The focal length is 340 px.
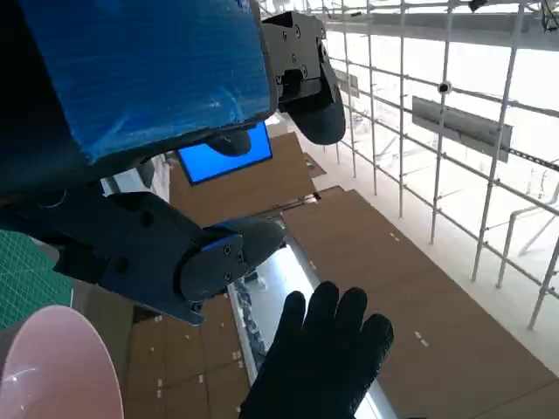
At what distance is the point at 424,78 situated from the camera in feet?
11.126

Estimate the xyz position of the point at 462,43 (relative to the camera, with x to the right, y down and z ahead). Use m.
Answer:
(1.514, -1.387, 2.788)

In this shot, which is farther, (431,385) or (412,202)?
(412,202)

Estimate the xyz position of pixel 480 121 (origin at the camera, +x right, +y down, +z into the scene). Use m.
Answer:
(1.730, -0.769, 2.901)

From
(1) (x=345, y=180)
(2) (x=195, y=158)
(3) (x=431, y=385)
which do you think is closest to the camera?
(2) (x=195, y=158)

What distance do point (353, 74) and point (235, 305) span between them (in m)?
3.382

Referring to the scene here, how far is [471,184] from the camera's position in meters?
3.205

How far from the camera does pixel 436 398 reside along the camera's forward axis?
197.4cm

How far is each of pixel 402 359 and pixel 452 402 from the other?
347 millimetres

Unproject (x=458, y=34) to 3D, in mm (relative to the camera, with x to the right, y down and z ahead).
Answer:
(1477, -1458, 2787)

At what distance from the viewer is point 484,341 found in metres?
2.199

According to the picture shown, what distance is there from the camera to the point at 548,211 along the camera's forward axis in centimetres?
254.4

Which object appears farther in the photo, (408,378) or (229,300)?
(229,300)

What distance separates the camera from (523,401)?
1898mm

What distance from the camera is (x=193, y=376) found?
8.246 ft

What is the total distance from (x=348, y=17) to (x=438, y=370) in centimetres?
390.0

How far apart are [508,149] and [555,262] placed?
921 mm

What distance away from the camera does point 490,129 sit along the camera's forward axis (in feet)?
9.292

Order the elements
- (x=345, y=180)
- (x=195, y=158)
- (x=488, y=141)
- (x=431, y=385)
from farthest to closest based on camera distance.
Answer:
(x=345, y=180) > (x=488, y=141) > (x=431, y=385) > (x=195, y=158)

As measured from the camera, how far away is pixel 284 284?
10.065ft

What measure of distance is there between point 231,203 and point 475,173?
87.12 inches

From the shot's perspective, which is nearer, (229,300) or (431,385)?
(431,385)

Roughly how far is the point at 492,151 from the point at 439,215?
889 mm
